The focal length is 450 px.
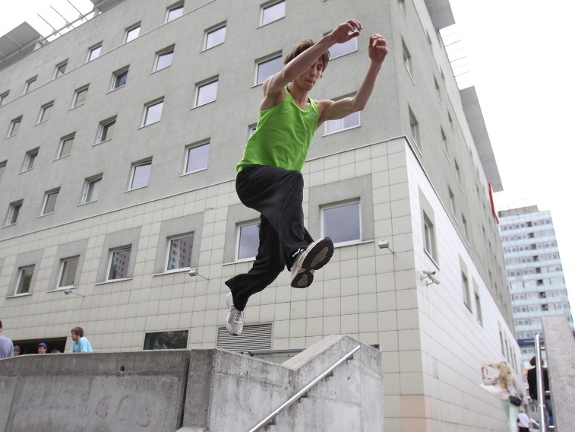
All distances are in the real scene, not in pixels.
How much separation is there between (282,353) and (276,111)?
603 cm

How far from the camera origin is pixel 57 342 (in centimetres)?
1671

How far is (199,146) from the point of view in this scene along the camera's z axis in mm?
17190

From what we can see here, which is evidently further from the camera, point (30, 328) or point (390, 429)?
point (30, 328)

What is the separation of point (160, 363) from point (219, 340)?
9.85 meters

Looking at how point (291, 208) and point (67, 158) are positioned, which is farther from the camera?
point (67, 158)

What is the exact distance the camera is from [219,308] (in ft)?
44.2

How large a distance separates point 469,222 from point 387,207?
12185 millimetres

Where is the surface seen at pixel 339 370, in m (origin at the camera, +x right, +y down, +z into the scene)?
(0.66, 1.96, 5.70)

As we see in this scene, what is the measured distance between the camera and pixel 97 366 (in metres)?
3.77

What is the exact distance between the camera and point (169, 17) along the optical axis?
2219 cm

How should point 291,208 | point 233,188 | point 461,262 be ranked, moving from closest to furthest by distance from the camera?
point 291,208, point 233,188, point 461,262

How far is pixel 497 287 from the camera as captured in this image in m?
30.2

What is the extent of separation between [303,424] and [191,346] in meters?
9.51

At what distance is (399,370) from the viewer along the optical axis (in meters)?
10.2

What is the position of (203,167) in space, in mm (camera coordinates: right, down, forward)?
(-3071, -1774, 16534)

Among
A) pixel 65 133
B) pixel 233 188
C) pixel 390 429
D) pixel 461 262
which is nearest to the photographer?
pixel 390 429

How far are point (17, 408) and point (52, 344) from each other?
47.9 feet

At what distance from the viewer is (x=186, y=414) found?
3.24 metres

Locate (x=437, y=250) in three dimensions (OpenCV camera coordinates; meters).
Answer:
(4.74, 1.09, 14.17)

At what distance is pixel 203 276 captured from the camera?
1411cm

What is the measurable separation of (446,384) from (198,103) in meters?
13.5

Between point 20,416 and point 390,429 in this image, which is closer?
point 20,416
